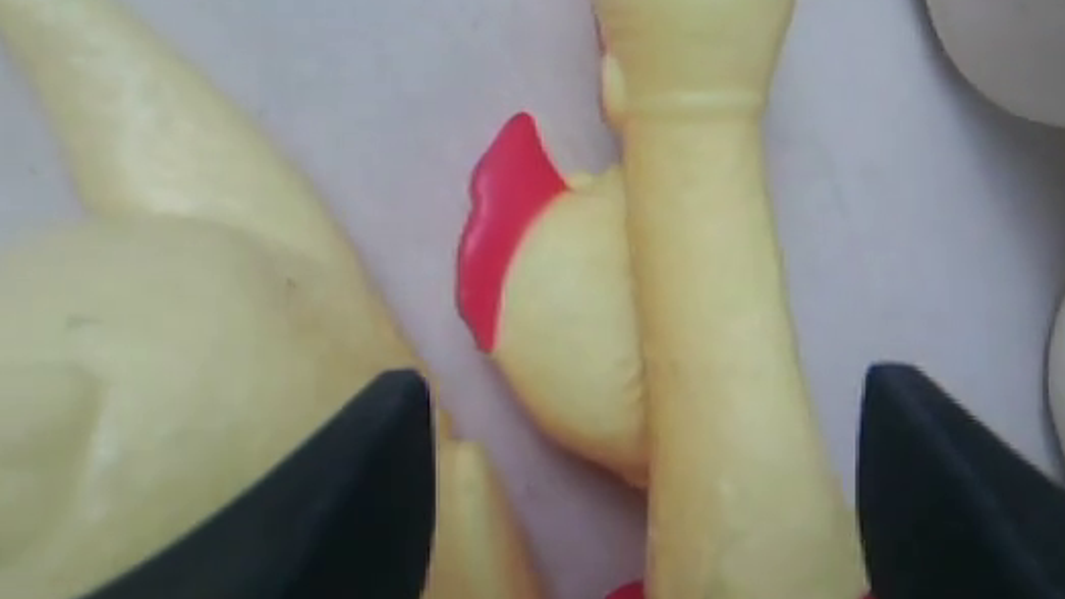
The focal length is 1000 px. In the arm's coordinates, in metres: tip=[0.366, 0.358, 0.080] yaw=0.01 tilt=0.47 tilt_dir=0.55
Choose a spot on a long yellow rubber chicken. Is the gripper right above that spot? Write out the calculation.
Long yellow rubber chicken: pixel (622, 290)
Spot straight below the gripper: (486, 300)
Error right in the picture ≈ 0.023 m
Error up in the picture ≈ 0.003 m
Picture right, in the arm's axes = (cos(yaw), sin(yaw)) = (cos(0.01), sin(0.01)) = (1.000, 0.010)
Picture up, in the arm's axes = (-sin(yaw), cos(yaw)) = (-0.010, 1.000)
Move = error right × picture right + error up × picture up = 0.023 × (1.000, 0.010) + 0.003 × (-0.010, 1.000) = (0.023, 0.003) m
Target = tip + move = (0.366, 0.358) + (0.023, 0.003) = (0.389, 0.361) m
Length of the move = √(0.023² + 0.003²) = 0.023 m
Lined up (within 0.02 m)? 0.023 ≥ 0.02, so no
